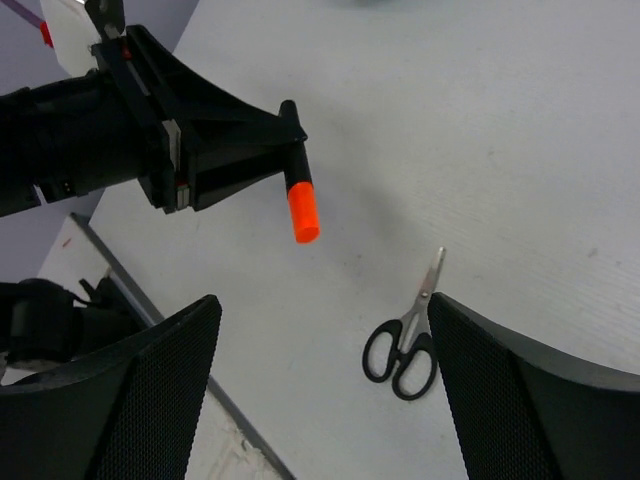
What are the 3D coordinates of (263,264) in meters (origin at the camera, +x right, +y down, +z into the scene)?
(-0.066, 0.019, 0.404)

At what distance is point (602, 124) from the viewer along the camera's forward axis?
0.863 feet

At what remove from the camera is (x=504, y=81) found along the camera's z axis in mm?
308

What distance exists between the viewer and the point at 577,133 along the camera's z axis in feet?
0.886

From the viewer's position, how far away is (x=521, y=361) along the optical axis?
0.262 feet

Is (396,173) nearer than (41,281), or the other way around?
(396,173)

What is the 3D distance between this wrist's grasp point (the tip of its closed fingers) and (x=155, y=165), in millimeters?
130

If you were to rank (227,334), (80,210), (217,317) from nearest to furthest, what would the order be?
(217,317)
(227,334)
(80,210)

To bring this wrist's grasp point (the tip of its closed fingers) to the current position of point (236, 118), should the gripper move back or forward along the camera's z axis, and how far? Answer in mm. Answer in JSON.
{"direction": "forward", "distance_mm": 89}

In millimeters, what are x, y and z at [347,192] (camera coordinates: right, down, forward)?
(18, -50, 367)

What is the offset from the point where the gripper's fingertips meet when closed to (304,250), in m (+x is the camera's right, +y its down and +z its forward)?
(-0.021, -0.014, 0.229)

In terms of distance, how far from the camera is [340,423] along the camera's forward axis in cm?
31.6

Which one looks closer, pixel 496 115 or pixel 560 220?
pixel 560 220

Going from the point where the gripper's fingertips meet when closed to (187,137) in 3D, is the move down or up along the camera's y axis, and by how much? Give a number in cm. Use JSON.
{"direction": "up", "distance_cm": 7.6}

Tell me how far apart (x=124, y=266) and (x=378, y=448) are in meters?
0.432

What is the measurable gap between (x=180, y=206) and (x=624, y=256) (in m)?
0.279

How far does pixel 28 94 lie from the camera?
19.7cm

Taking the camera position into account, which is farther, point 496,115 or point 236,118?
point 496,115

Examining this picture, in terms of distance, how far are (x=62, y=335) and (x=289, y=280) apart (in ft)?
0.818

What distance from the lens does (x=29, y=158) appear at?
195 mm

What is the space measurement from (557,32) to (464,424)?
311mm

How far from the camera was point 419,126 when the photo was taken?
13.44 inches

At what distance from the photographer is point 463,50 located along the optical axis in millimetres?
335

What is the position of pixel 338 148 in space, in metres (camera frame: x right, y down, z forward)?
(0.010, -0.096, 0.386)

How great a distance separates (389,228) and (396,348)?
0.099 metres

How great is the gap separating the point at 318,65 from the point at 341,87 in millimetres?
50

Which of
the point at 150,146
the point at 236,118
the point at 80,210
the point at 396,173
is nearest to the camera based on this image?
the point at 150,146
